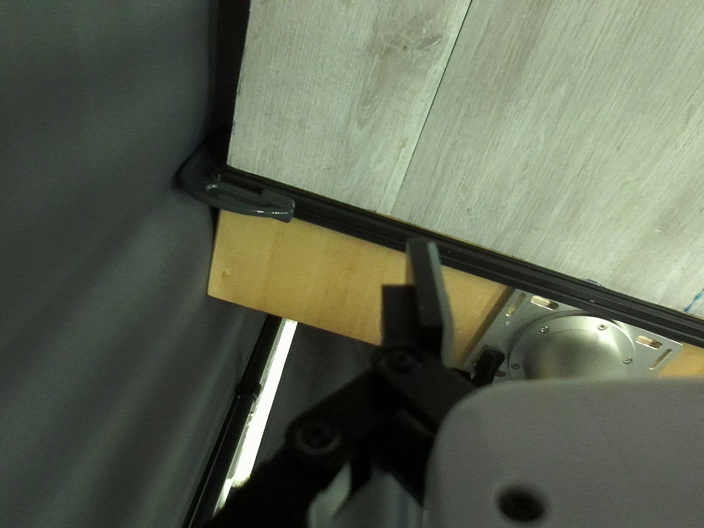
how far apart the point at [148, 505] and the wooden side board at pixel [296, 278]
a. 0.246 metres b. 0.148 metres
a
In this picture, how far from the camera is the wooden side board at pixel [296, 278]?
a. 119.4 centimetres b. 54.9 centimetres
b
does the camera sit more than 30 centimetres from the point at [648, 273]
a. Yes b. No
a
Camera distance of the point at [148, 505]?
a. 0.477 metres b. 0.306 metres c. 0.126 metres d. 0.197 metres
a
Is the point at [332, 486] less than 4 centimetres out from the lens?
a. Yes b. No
b
